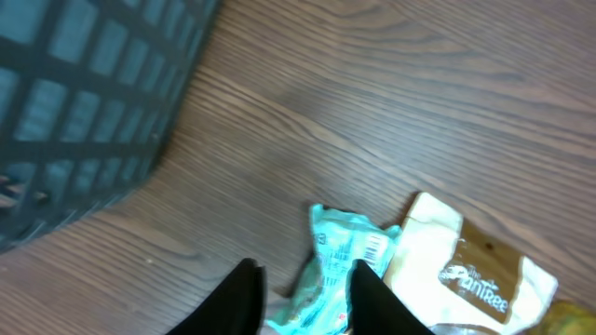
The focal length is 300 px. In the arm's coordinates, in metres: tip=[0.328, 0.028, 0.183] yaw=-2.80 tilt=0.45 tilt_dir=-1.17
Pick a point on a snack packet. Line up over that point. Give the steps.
Snack packet: at (350, 240)
Where the gripper would land: (303, 201)
Offset right in the picture ≈ 0.039 m
Offset up in the picture ≈ -0.027 m
Picture right, in the arm's axes = (cos(yaw), sin(yaw)) = (cos(-2.80), sin(-2.80)) = (-0.942, -0.335)
Picture up, in the arm's axes = (-sin(yaw), cos(yaw)) = (0.335, -0.942)
Move = offset right × picture right + offset up × picture up = 0.039 × (-0.942, -0.335) + (-0.027) × (0.335, -0.942) = (-0.046, 0.012) m
Target = tip + move = (0.328, 0.028) + (-0.046, 0.012) = (0.282, 0.040) m
Length of the move = √((-0.046)² + 0.012²) = 0.048 m
Lined up already (within 0.02 m)? 0.048 ≥ 0.02, so no
